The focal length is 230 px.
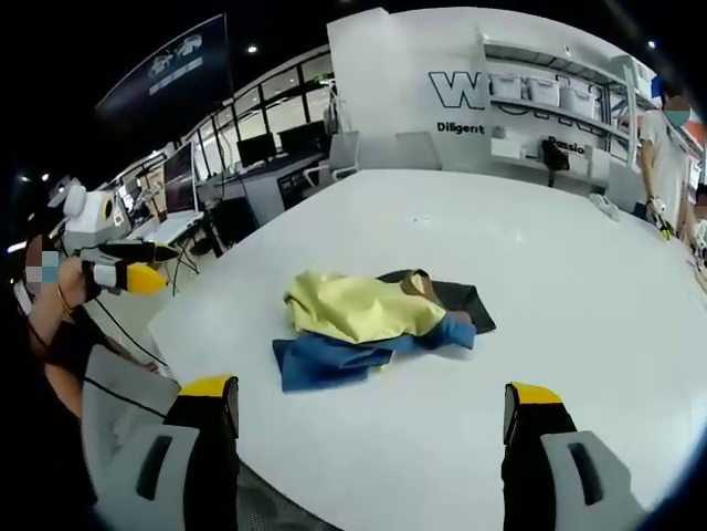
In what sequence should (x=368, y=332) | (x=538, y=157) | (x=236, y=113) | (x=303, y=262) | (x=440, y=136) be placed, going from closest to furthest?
(x=368, y=332) < (x=303, y=262) < (x=538, y=157) < (x=440, y=136) < (x=236, y=113)

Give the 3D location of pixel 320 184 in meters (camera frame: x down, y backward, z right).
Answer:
(-0.948, -2.209, -0.466)

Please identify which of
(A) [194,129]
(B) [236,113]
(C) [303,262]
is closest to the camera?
(C) [303,262]

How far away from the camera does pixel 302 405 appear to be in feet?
0.775

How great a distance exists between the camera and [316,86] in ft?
8.622

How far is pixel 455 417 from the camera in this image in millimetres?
201

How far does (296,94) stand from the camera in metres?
2.801

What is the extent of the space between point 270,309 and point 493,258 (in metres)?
0.426

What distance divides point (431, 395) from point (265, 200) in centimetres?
237.9

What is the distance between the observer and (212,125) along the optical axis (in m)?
3.677

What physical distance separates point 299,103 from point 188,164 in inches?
137.76

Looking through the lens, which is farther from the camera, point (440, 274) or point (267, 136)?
point (267, 136)

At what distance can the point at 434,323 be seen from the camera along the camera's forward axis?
0.863 ft

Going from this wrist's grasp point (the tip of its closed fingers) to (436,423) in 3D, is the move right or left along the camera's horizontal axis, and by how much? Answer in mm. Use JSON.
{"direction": "right", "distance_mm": 62}

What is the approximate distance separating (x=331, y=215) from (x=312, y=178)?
1.793 metres

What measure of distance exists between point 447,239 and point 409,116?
2.419 metres

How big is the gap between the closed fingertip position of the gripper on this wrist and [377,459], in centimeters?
13.4

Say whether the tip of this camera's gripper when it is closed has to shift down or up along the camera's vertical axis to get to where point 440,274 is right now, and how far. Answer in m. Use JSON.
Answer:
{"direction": "up", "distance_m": 0.060}

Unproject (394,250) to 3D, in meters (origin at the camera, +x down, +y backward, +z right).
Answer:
(-0.055, -0.471, 0.058)

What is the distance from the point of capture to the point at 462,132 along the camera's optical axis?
2.036m

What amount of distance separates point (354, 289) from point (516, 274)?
0.957 feet

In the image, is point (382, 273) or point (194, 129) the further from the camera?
point (194, 129)

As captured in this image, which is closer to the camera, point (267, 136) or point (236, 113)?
point (267, 136)

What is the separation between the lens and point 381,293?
11.28 inches

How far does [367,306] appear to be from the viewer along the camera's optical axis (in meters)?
0.269

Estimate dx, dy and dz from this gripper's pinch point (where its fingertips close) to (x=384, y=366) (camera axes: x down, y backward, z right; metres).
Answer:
(0.053, -0.140, 0.011)

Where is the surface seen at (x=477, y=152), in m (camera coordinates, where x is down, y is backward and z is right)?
(-1.374, -2.081, 1.219)
